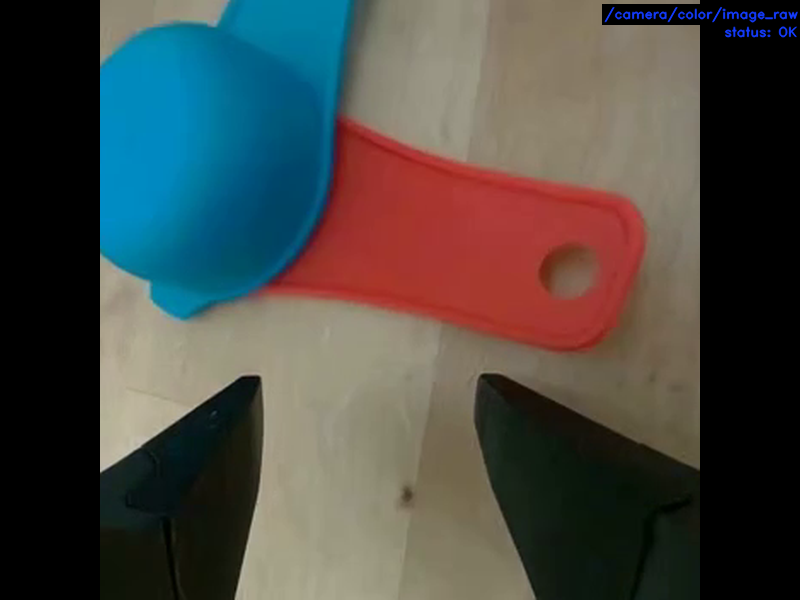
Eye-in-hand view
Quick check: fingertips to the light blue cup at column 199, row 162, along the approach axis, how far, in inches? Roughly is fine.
Looks like 1 inch.
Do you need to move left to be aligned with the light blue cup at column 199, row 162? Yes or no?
yes
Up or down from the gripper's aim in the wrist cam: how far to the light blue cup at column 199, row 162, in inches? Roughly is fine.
2 inches up in the wrist view.
